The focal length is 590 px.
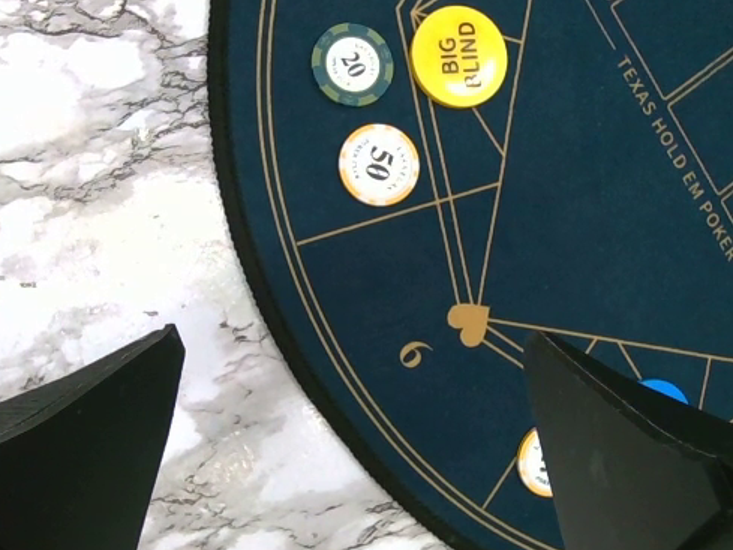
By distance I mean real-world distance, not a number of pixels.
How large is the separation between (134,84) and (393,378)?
186mm

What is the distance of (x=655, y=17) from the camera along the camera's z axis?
0.318 m

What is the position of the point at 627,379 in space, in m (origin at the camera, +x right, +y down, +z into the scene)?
(0.049, 0.020, 0.109)

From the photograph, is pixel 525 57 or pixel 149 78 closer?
pixel 149 78

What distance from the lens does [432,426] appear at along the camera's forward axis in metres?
0.300

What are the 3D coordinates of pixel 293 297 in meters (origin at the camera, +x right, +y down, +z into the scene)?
(-0.035, 0.011, 0.284)

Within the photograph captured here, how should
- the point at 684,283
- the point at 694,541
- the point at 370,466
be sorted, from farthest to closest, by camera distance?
the point at 684,283
the point at 370,466
the point at 694,541

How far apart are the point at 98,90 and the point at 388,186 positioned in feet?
0.463

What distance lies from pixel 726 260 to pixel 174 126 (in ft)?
1.014

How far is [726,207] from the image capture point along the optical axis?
331 mm

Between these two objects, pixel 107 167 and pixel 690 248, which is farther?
pixel 690 248

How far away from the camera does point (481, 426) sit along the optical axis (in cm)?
30.6

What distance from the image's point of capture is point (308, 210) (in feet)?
0.931

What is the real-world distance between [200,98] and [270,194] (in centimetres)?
5.6

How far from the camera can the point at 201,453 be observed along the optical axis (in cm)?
28.3

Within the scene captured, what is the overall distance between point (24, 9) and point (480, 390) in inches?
11.01

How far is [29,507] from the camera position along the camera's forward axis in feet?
0.280

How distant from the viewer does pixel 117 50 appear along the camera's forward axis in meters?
0.268

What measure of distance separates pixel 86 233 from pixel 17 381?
0.073 metres

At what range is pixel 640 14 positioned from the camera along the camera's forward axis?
0.316 m

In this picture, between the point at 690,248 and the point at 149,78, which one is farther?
the point at 690,248

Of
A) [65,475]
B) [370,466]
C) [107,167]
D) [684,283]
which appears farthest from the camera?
[684,283]

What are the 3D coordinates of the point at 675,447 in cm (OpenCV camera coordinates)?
(4.1, 2.3, 7.7)
